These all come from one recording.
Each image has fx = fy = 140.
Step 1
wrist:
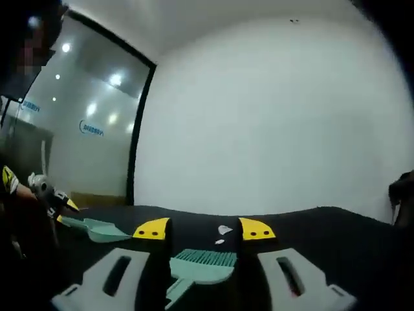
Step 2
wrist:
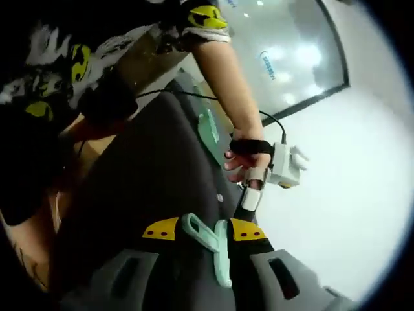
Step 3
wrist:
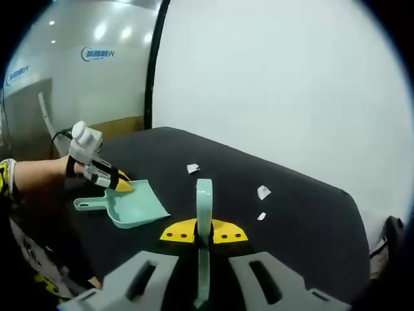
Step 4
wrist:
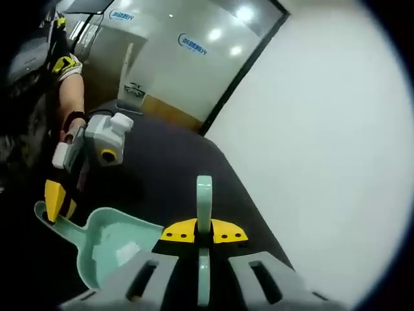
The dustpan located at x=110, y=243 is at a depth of 5 inches.
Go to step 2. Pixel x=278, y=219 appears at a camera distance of 22 inches.
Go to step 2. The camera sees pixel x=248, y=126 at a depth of 10 inches.
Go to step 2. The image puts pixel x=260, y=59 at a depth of 31 inches.
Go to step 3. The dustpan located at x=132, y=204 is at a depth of 10 inches.
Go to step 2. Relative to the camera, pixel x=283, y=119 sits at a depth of 40 inches.
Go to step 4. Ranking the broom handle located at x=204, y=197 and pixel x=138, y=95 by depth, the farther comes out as pixel x=138, y=95.
